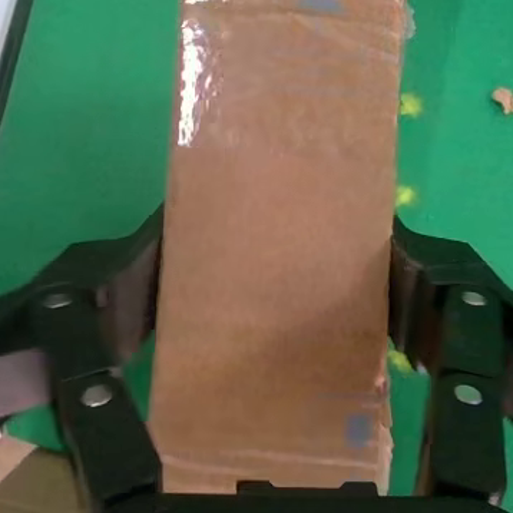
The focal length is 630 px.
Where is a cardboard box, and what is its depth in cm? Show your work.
Position in the image: (271, 413)
Edges: (169, 171), (393, 181)
Apparent span = √((393 - 169)² + (181 - 171)²) = 224 px
Real span ≈ 4.9 cm
Distance = focal length × real span / apparent span = 630 × 4.9 / 224 = 13.8 cm
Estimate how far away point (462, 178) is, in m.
0.38
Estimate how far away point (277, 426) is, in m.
0.14
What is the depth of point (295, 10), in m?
0.14
